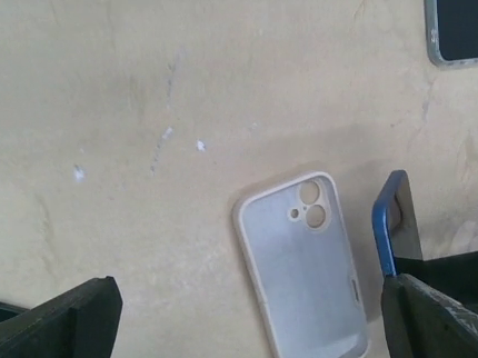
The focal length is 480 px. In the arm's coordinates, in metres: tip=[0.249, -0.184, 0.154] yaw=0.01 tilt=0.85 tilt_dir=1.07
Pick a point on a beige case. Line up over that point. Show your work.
Beige case: at (288, 217)
Spot straight below the gripper: (138, 221)
Error right in the picture ~ 0.101 m
Error up in the picture ~ -0.004 m
Picture right, in the arm's axes = (cos(yaw), sin(yaw)) = (cos(0.01), sin(0.01)) = (1.000, 0.010)
Picture up, in the arm's axes = (-sin(yaw), cos(yaw)) = (-0.010, 1.000)
Move = error right * picture right + error up * picture up = 0.101 * (1.000, 0.010) + (-0.004) * (-0.010, 1.000) = (0.101, -0.003) m
Goal = tip + move = (0.249, -0.184) + (0.101, -0.003) = (0.350, -0.187) m
Length of the move = sqrt(0.101**2 + (-0.003)**2) = 0.101 m
Already lined up (within 0.02 m)? 0.101 >= 0.02, so no
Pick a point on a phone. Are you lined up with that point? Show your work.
Phone: at (465, 13)
Spot straight below the gripper: (138, 221)
Error right in the picture ~ 0.250 m
Error up in the picture ~ 0.148 m
Picture right, in the arm's axes = (cos(yaw), sin(yaw)) = (cos(0.01), sin(0.01)) = (1.000, 0.010)
Picture up, in the arm's axes = (-sin(yaw), cos(yaw)) = (-0.010, 1.000)
Move = error right * picture right + error up * picture up = 0.250 * (1.000, 0.010) + 0.148 * (-0.010, 1.000) = (0.249, 0.150) m
Goal = tip + move = (0.249, -0.184) + (0.249, 0.150) = (0.498, -0.034) m
Length of the move = sqrt(0.249**2 + 0.150**2) = 0.291 m
Lined up (within 0.02 m)? 0.291 >= 0.02, so no
